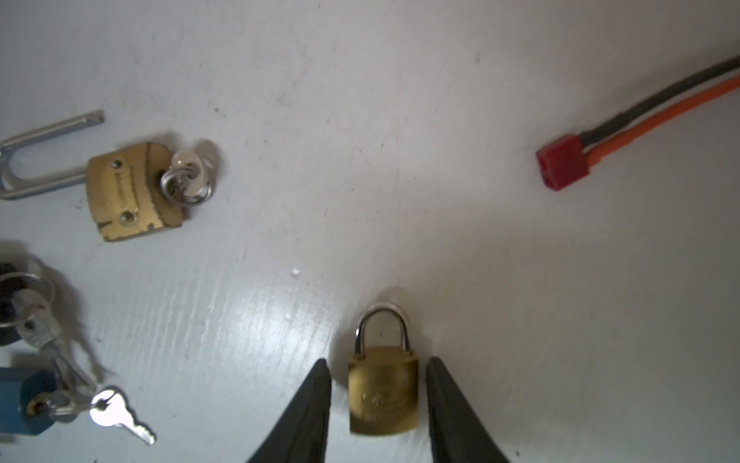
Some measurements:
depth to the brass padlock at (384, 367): 9cm
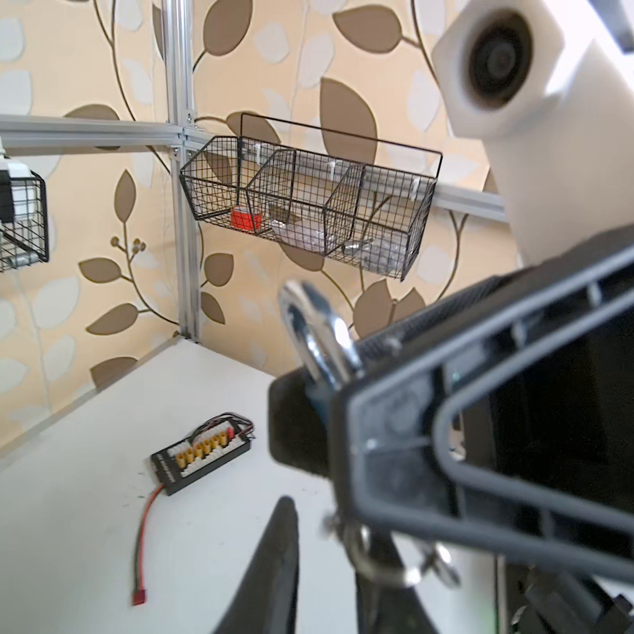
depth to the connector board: 55cm
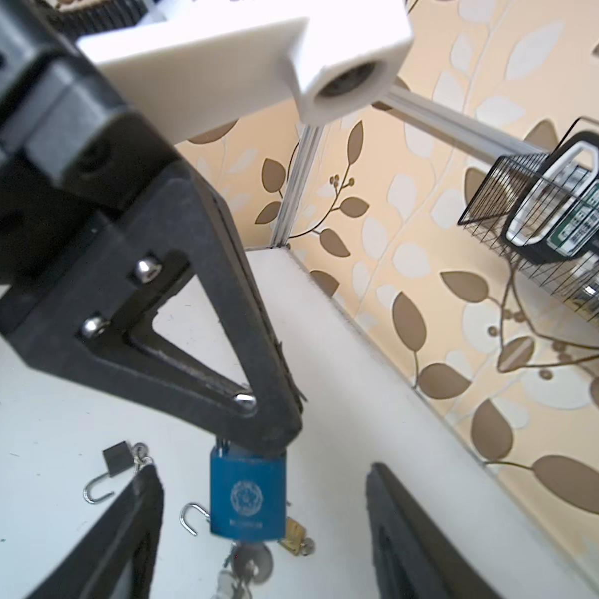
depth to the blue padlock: 10cm
